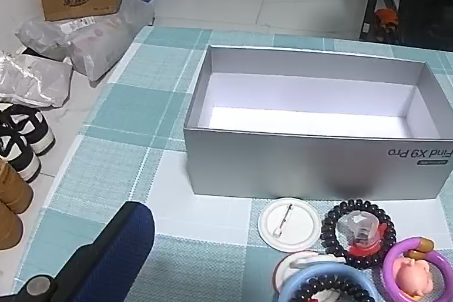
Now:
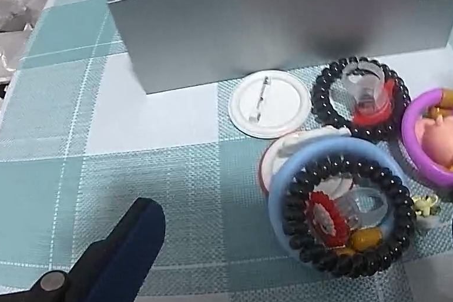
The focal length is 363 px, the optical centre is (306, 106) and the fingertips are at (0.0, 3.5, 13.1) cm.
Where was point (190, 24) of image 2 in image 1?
[243, 156]
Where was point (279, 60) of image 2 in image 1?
[303, 191]
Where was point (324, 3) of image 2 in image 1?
[345, 160]
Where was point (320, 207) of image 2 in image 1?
out of view
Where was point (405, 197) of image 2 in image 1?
out of view
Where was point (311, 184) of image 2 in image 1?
[310, 293]
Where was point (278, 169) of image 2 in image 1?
[288, 277]
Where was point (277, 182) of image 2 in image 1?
[287, 287]
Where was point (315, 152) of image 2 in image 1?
[318, 271]
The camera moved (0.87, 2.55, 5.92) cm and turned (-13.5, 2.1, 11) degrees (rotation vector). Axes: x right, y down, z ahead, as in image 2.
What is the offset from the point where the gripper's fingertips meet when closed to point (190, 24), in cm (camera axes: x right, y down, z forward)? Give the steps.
Same point in image 1: (243, 156)
Lens distortion: too large to triangulate
Depth by eye ≈ 15.8 cm
Right of the camera ≈ -5.3 cm
Down from the camera ≈ -3.8 cm
Offset = (right, down, depth) − fingertips = (-5.3, -3.8, 15.8) − (0.0, 3.5, 13.1) = (-5.3, -7.3, 2.7) cm
Between the fingers? no
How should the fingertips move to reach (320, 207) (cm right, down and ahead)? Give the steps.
Same point in image 1: out of view, so can't triangulate
Depth by eye ≈ 13.4 cm
Right of the camera = (x − centre x) × depth / focal length = (320 − 306) × 13.4 / 363 = 0.5 cm
Down from the camera = (y − centre y) × depth / focal length = (207 − 106) × 13.4 / 363 = 3.7 cm
Offset = (right, down, depth) − fingertips = (0.5, 3.7, 13.4) − (0.0, 3.5, 13.1) = (0.5, 0.2, 0.3) cm
Between the fingers? yes
